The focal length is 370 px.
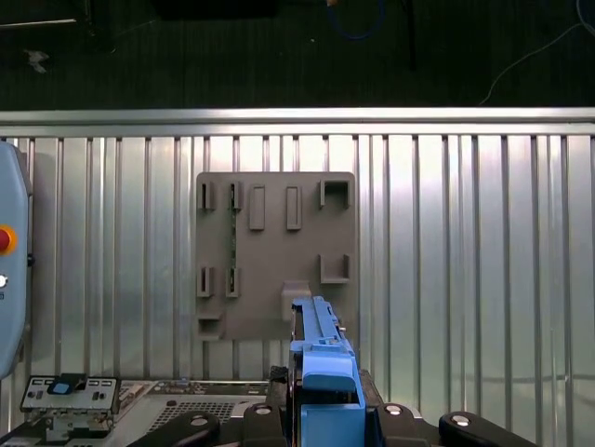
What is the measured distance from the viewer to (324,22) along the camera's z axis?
1.316 metres

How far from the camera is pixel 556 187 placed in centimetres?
48.7

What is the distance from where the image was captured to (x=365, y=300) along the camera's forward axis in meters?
0.484

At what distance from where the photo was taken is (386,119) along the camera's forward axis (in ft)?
1.611

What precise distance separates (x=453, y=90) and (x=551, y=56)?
38.4 centimetres

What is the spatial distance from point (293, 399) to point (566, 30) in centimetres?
172.8

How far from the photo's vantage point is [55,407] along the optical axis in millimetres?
347

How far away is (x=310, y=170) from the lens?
48.8 cm

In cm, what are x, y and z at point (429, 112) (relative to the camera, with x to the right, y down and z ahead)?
(17.5, -15.5, 48.8)

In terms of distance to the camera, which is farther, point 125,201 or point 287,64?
point 287,64

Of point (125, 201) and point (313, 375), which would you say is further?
point (125, 201)

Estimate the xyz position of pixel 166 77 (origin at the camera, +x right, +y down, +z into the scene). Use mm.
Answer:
(-472, -542, 1317)

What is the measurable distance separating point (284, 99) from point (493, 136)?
0.941 meters

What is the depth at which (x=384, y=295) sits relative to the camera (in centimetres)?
48.4

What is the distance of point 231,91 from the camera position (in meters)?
1.314

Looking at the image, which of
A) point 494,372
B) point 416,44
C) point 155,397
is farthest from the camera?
point 416,44

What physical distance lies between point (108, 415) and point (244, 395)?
14.6 cm

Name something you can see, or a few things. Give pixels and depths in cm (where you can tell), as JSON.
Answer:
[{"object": "floor", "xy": [280, 66], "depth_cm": 131.4}, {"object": "blue cable", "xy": [363, 29]}]
